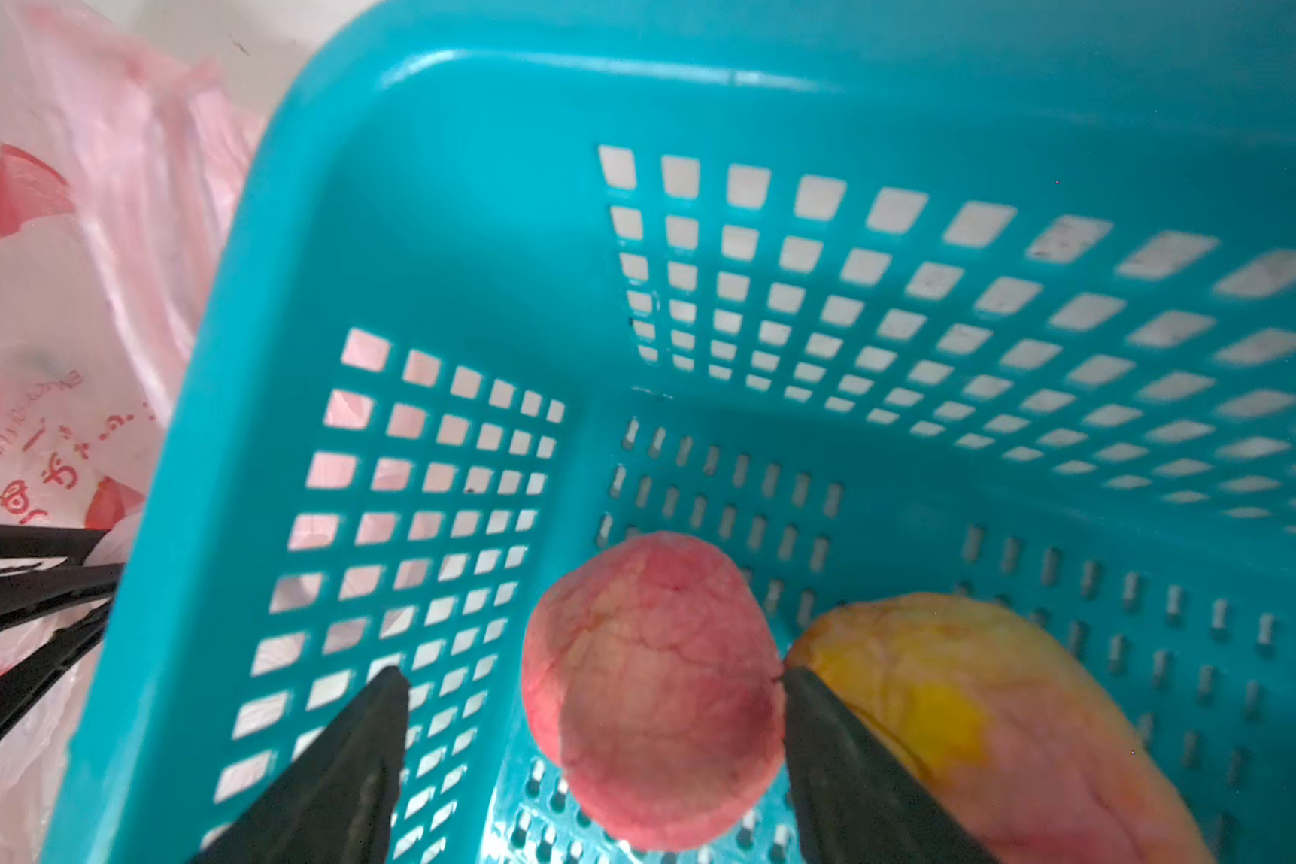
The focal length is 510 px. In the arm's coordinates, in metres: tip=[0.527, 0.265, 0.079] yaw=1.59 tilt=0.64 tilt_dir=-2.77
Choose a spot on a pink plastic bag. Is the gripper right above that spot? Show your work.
Pink plastic bag: at (7, 226)
Going straight down, the gripper lands at: (599, 684)
Offset right in the image ≈ -0.315 m
Offset up in the image ≈ 0.154 m
Image right, in the arm's axes = (cos(yaw), sin(yaw)) = (cos(1.59), sin(1.59)) = (-0.019, 1.000)
Image up, in the arm's axes = (-sin(yaw), cos(yaw)) = (-1.000, -0.019)
Move = offset right × image right + offset up × image up = -0.315 × (-0.019, 1.000) + 0.154 × (-1.000, -0.019) = (-0.148, -0.318) m
Goal = tip + move = (0.527, 0.265) + (-0.148, -0.318) = (0.379, -0.053) m
Length of the move = √((-0.148)² + (-0.318)²) = 0.351 m
Lined up (within 0.02 m)? 0.351 ≥ 0.02, so no
